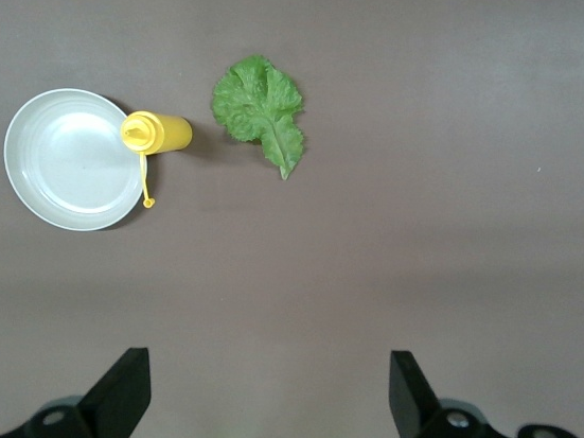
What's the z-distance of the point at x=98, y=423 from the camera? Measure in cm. 12
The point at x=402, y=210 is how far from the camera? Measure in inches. 24
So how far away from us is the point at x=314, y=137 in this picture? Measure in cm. 59
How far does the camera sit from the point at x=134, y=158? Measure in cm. 60
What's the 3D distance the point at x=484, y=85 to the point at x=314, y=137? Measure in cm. 25
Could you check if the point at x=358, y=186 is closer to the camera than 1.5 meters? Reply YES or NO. YES.
